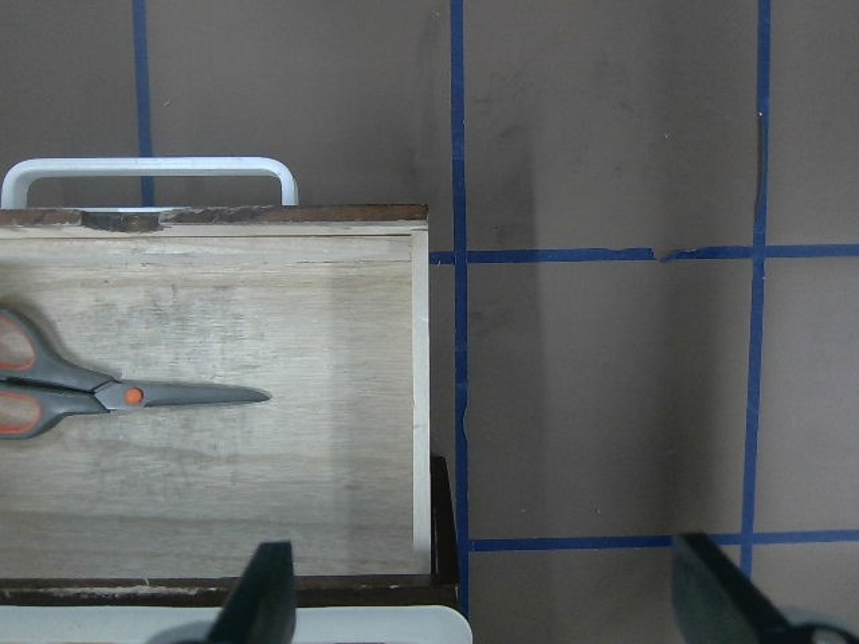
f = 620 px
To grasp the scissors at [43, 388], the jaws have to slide left.
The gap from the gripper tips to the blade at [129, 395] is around 29.7 cm.
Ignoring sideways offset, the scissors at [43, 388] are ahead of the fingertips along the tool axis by 21.9 cm.
